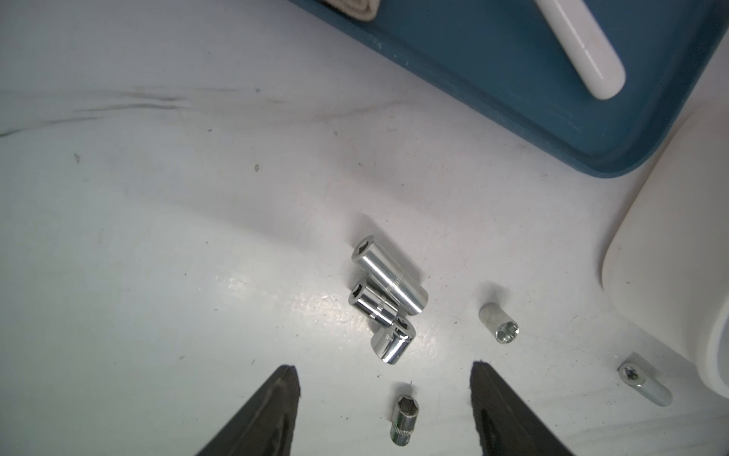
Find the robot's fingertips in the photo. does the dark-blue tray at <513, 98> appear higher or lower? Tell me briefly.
In the photo, the dark-blue tray at <513, 98> appears higher than the robot's fingertips.
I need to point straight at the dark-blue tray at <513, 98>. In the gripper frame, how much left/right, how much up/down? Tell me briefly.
Go 7.2 cm to the right and 8.4 cm up.
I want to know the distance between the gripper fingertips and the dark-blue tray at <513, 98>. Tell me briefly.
Something like 13.8 cm.
